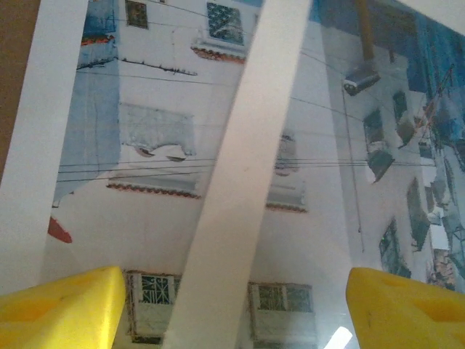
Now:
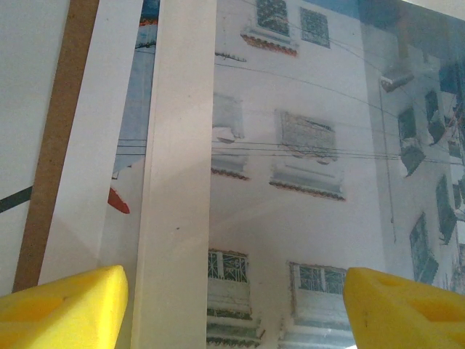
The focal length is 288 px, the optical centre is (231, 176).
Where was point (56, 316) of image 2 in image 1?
on the gripper
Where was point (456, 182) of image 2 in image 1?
[428, 185]
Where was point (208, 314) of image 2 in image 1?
out of view
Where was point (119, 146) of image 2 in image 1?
[60, 172]
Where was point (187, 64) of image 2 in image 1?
[133, 82]
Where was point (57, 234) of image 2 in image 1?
out of view
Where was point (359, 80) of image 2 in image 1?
[320, 85]
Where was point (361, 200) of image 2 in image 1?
[325, 211]
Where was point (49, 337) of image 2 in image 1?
on the gripper
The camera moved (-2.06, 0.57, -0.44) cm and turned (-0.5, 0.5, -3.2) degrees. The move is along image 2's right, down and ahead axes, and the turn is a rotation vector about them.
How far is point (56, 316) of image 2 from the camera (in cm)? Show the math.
In image 1: it moves with the camera, so can't triangulate
Depth ≈ 6.2 cm
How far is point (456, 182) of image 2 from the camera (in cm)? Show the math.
In image 1: (428, 185)
Lens distortion: small
Without the rotation = (428, 185) rotated by (0.5, -0.5, 3.2) degrees = (424, 193)
Parallax in x = 424 - 456 = -32 px
Pixels from centre = 424 - 231 = 193 px
Depth = (focal length × move right - pixels from centre × move ahead) / parallax = (288 × (-2.06) - 193 × (-0.44)) / (-32) = (-593.28 - (-84.92)) / (-32) = -508.36 / (-32) = 15.9 cm
